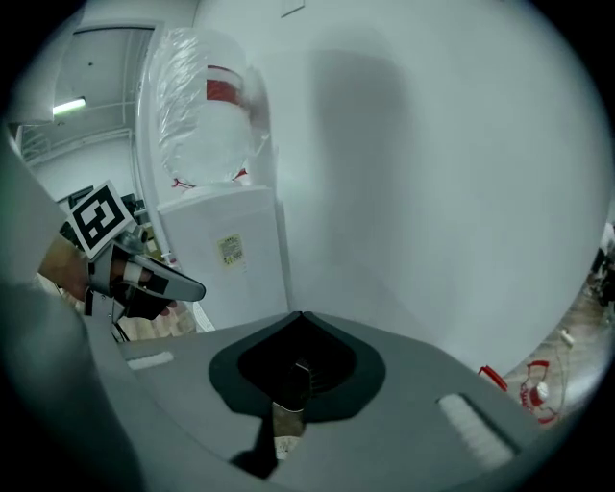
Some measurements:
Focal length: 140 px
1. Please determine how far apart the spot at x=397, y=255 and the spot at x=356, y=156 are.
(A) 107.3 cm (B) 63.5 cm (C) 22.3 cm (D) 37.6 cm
C
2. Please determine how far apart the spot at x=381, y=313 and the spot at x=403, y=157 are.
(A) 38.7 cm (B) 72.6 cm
A
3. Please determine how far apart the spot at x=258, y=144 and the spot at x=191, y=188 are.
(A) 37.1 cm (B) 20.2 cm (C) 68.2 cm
B
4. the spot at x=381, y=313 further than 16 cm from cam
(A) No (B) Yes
B
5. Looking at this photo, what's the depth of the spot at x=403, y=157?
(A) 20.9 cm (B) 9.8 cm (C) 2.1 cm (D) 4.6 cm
A
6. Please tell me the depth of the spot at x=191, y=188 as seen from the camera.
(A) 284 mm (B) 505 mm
A
